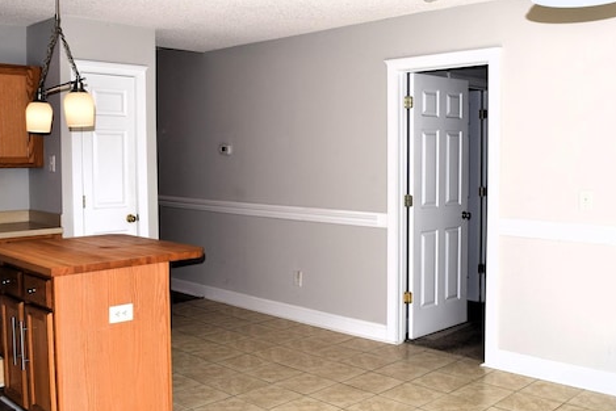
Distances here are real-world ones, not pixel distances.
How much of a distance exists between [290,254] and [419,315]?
128 centimetres

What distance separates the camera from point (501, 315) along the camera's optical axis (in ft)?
14.3

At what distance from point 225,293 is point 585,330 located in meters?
3.51

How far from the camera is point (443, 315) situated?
17.5 ft

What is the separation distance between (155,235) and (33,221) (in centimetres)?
97

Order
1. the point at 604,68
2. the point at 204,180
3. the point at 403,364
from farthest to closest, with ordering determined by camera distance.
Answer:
the point at 204,180 > the point at 403,364 > the point at 604,68

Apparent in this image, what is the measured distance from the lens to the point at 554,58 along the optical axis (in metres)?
3.98

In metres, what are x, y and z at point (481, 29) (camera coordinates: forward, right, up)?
(4.32, 1.16, 1.18)

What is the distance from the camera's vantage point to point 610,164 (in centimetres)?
379

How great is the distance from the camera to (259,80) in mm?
5902

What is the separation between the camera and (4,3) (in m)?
4.41

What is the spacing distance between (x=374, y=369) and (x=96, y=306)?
1983mm

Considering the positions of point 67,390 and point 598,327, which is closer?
point 67,390

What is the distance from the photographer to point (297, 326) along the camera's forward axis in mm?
5542

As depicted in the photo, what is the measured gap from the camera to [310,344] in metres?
5.01

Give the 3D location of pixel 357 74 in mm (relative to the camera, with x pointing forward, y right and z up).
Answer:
(5096, 393, 1033)

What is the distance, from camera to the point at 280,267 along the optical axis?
584 centimetres

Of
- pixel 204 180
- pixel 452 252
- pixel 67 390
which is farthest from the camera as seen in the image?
pixel 204 180

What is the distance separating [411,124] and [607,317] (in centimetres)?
195

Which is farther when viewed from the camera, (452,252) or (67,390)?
(452,252)

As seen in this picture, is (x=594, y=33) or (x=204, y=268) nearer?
(x=594, y=33)

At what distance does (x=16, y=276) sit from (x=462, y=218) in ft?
11.5

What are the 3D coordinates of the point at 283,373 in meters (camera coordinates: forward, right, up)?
(4.36, -0.16, -1.11)
